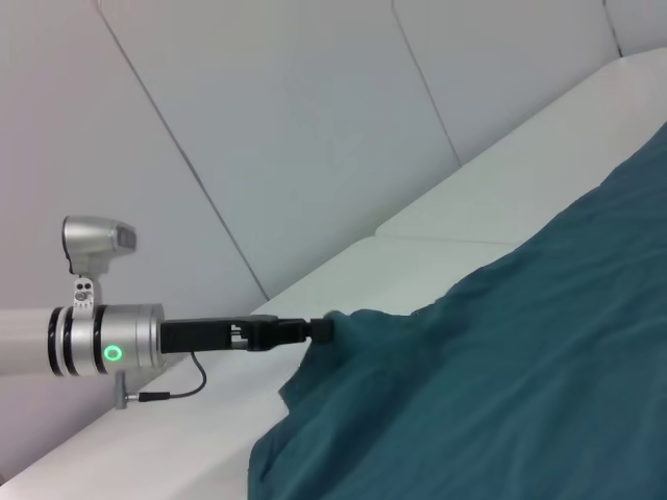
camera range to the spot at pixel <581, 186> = 0.704m.
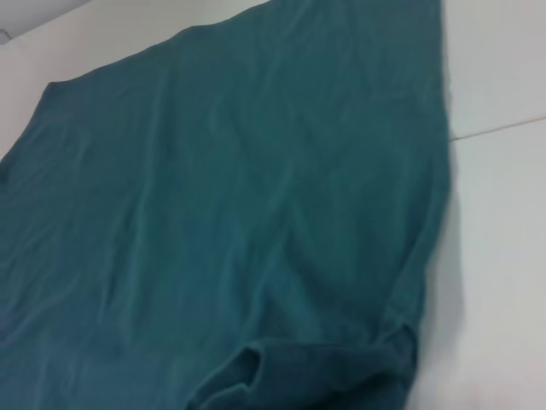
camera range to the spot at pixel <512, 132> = 0.310m.
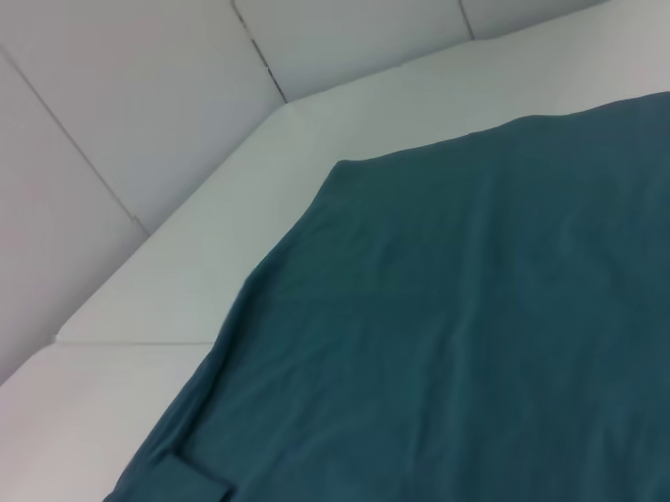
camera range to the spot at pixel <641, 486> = 0.290m.
